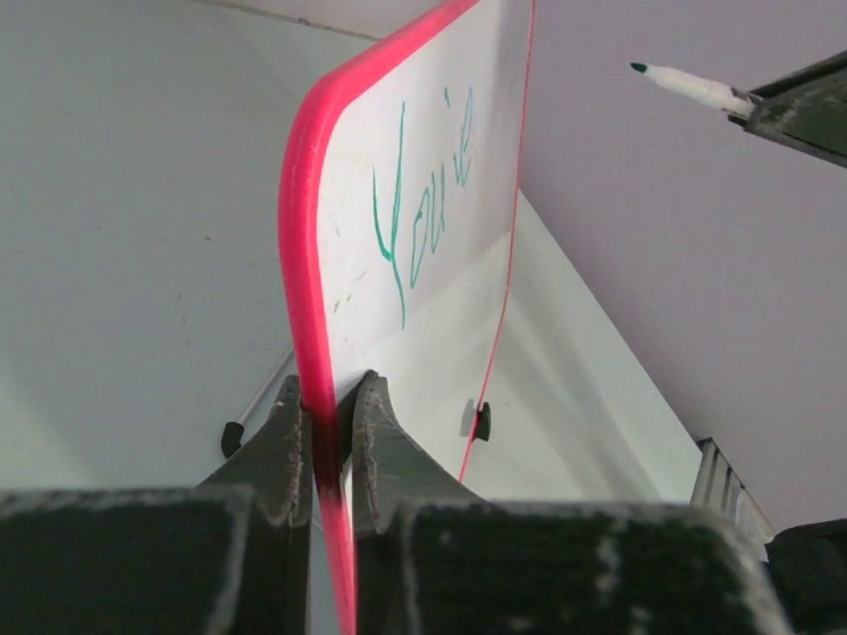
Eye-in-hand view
Along where the gripper points, the separation between its tips and the white marker is 0.15 m.
Measured from the fingertips, the whiteboard at <396, 195> is 0.05 m away.
To line the gripper up with the white marker, it needs to move 0.16 m right.
